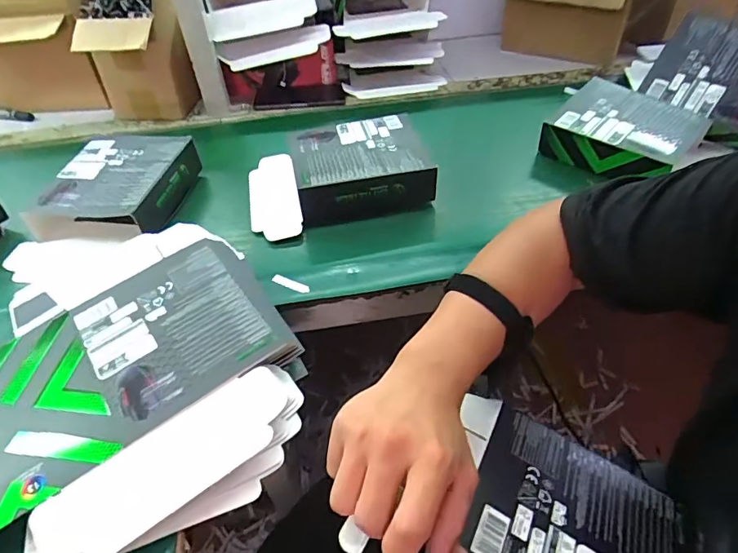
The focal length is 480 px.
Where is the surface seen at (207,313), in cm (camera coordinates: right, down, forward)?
(-15.8, 3.6, 47.2)

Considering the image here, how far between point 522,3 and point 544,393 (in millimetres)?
927

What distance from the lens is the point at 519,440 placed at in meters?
0.425

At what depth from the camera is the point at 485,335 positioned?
0.391 meters

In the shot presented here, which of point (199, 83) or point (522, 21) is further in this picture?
point (522, 21)

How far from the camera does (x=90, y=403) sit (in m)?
0.423

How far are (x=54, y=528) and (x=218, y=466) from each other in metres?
0.124

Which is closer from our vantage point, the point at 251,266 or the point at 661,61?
the point at 251,266

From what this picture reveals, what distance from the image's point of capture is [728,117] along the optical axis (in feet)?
2.300

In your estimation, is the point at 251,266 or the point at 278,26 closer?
the point at 251,266

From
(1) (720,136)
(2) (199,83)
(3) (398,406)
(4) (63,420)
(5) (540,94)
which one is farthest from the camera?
(5) (540,94)

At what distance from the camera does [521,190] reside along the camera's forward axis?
0.678 m

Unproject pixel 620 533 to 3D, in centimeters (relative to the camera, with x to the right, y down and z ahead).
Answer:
(19.9, 20.4, 38.0)

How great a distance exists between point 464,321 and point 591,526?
186 mm

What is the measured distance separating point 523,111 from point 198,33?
1.895ft

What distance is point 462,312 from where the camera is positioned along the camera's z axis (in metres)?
0.404

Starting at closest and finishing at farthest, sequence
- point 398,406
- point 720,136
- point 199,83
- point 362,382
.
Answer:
point 398,406, point 720,136, point 199,83, point 362,382

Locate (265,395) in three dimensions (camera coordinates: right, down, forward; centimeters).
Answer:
(-9.2, 10.6, 42.8)

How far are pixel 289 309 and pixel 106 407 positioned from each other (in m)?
0.202

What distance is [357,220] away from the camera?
0.649 meters

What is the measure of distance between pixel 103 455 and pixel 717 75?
913mm

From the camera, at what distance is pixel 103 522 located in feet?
1.193

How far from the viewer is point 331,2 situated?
3.189 ft
